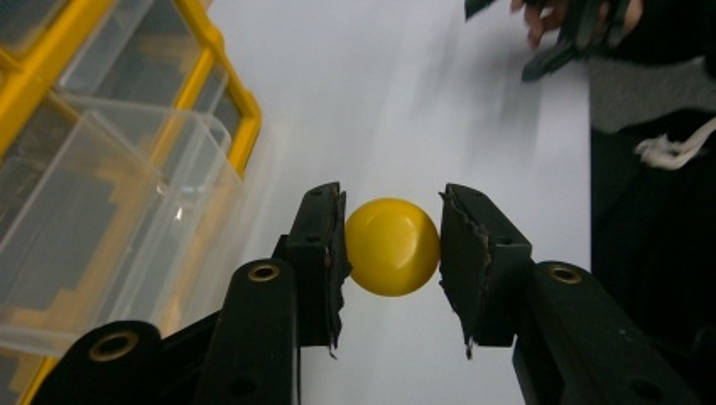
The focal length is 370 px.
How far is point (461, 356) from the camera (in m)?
0.304
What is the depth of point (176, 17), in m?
0.272
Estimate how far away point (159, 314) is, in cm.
17.0
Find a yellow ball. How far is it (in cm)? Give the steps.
Pixel: (390, 232)
Opposite edges: (392, 199), (392, 296)
Apparent size = 296 - 199 = 97 px
Actual size ~ 2.4 cm
Depth = focal length * actual size / apparent size = 370 * 2.4 / 97 = 9.2 cm
